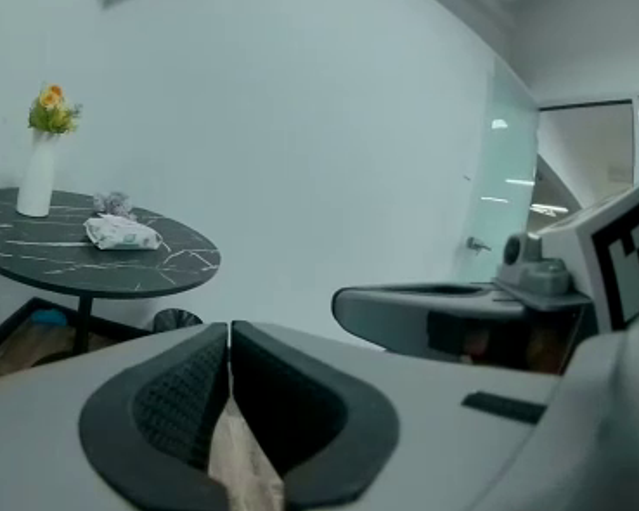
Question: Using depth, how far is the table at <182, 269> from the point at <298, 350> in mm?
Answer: about 574 millimeters

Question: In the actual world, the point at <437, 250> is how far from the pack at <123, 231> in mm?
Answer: about 1817 millimeters

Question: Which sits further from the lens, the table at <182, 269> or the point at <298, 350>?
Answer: the table at <182, 269>

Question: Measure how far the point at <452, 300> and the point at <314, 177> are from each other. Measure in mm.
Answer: about 1204 millimeters

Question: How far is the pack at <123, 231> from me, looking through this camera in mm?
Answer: about 499 millimeters

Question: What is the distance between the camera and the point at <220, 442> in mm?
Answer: about 906 millimeters

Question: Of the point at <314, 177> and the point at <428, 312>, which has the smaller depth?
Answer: the point at <428, 312>

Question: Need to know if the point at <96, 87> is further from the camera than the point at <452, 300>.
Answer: yes

